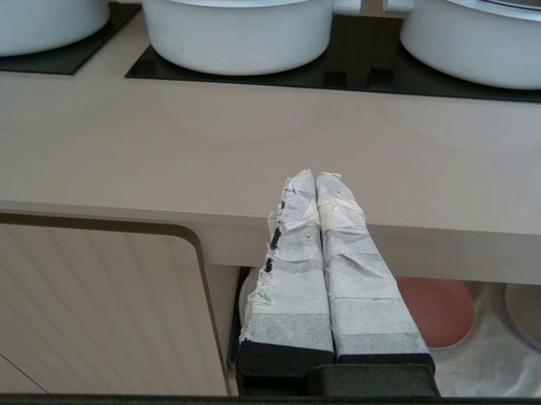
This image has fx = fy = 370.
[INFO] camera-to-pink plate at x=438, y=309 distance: 740 mm
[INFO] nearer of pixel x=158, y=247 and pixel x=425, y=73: pixel x=158, y=247
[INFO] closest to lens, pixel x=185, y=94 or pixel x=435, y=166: pixel x=435, y=166
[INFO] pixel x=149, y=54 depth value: 615 mm
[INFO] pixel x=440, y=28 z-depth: 555 mm
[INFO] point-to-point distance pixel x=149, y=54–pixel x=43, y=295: 403 mm
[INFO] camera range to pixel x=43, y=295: 487 mm
